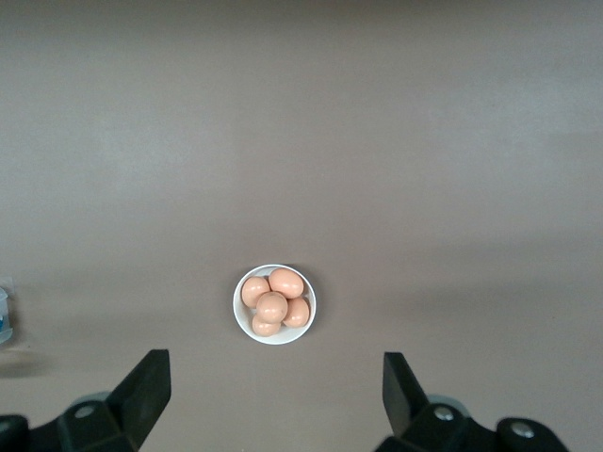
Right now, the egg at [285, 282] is 346 mm from the gripper tips.
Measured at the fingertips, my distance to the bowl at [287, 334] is 379 mm.
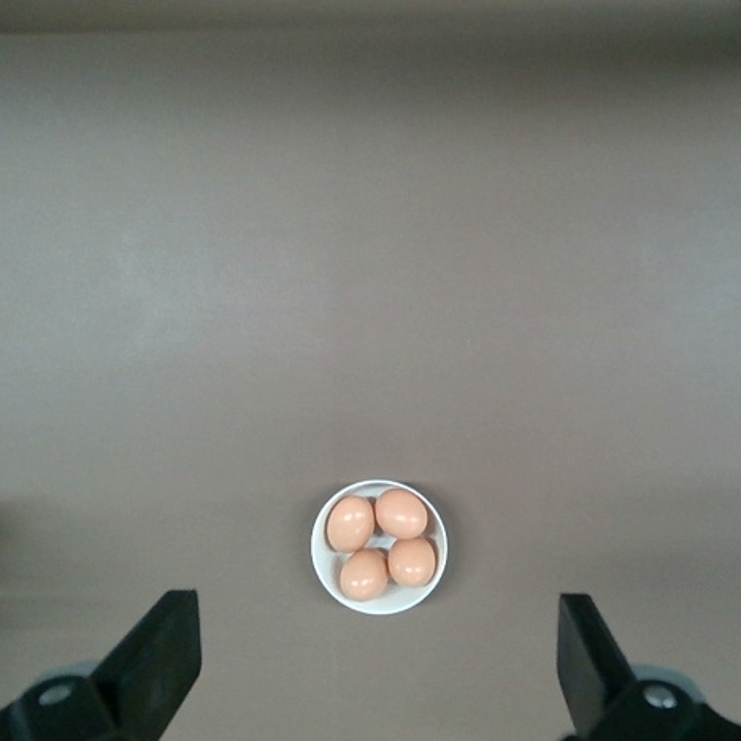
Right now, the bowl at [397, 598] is 397 mm from the gripper tips.
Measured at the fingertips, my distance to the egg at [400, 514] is 363 mm.
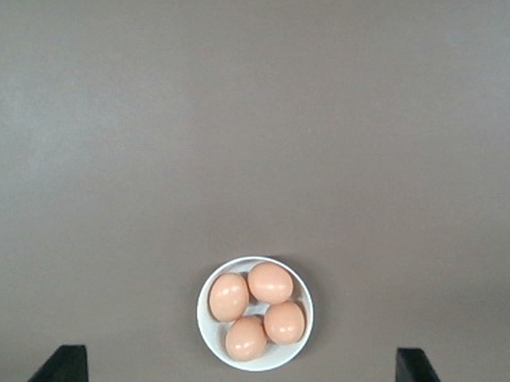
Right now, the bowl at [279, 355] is 401 mm from the gripper tips.
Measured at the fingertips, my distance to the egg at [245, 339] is 386 mm.
